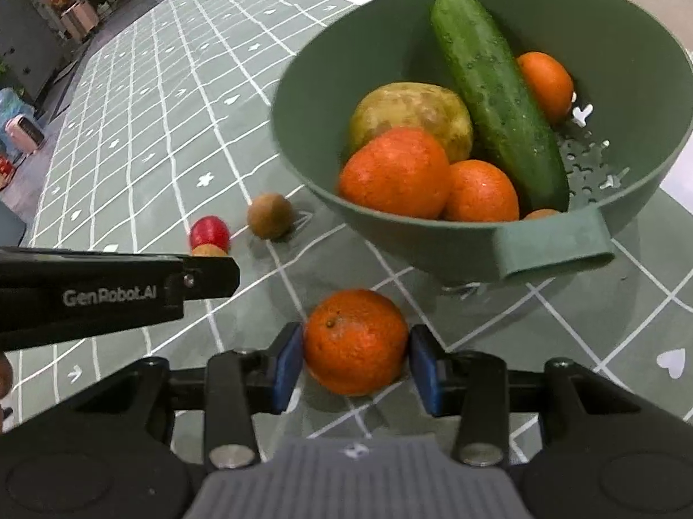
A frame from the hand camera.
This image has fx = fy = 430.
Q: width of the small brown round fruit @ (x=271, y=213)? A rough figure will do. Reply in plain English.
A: The physical width of the small brown round fruit @ (x=271, y=213) comes out to 3 cm.
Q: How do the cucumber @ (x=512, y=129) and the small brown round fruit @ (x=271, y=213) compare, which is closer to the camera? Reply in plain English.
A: When the cucumber @ (x=512, y=129) and the small brown round fruit @ (x=271, y=213) are compared by distance to the camera, the closer is the cucumber.
